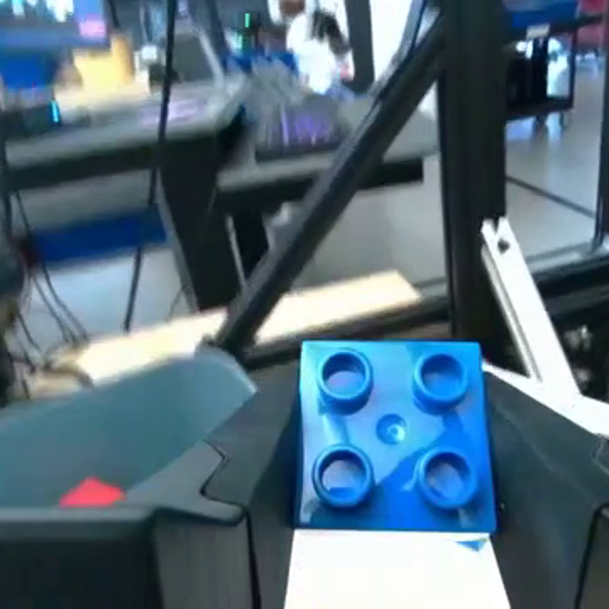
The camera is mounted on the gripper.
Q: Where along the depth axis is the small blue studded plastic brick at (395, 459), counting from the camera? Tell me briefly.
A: It's roughly 8.5 cm from the lens.
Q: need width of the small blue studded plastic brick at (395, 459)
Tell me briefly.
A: Best guess: 3.0 cm.
